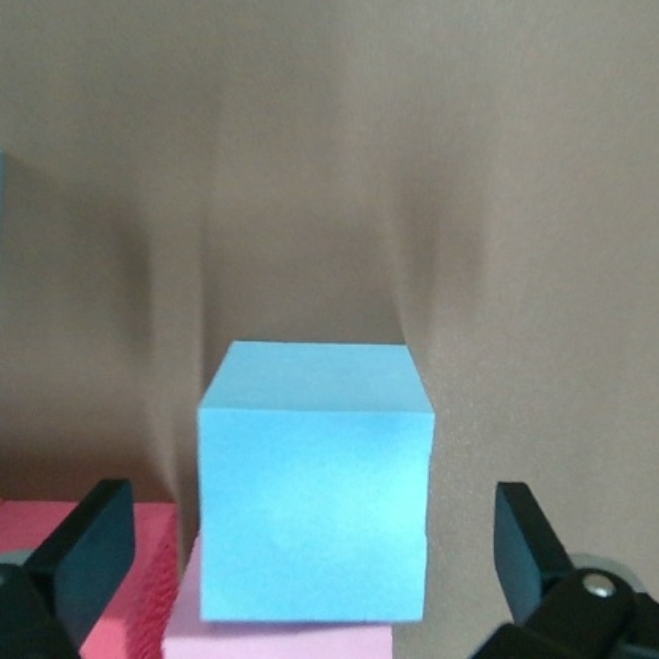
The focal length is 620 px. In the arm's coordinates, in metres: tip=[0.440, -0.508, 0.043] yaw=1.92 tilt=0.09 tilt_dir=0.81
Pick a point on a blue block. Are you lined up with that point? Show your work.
Blue block: pixel (316, 435)
Going straight down, the gripper lands at: (314, 517)
Offset right in the image ≈ 0.002 m
Offset up in the image ≈ 0.027 m
Image right, in the arm's axes = (cos(yaw), sin(yaw)) = (cos(1.92), sin(1.92)) = (-0.342, 0.940)
Image up, in the arm's axes = (-sin(yaw), cos(yaw)) = (-0.940, -0.342)
Move = offset right * image right + offset up * image up = 0.002 * (-0.342, 0.940) + 0.027 * (-0.940, -0.342) = (-0.026, -0.007) m
Target = tip + move = (0.440, -0.508) + (-0.026, -0.007) = (0.414, -0.515) m
Distance to move = sqrt((-0.026)^2 + (-0.007)^2) = 0.027 m
Lined up (within 0.02 m)? 0.027 >= 0.02, so no
